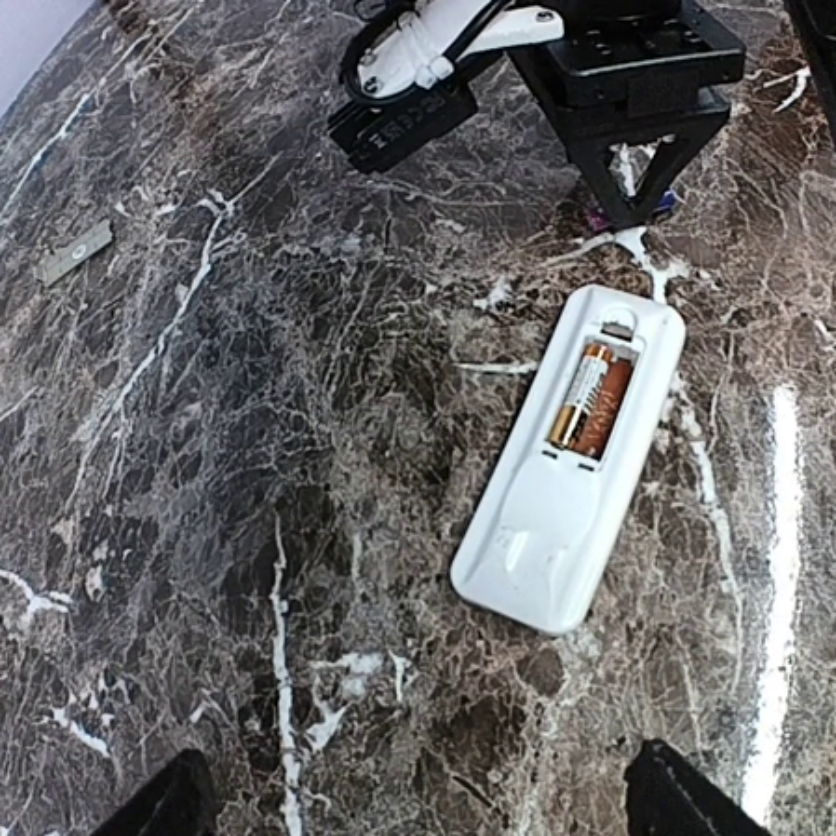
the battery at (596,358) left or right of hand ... right
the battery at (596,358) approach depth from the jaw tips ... 6.2 inches
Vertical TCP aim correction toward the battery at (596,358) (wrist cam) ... up
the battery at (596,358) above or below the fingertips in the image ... above
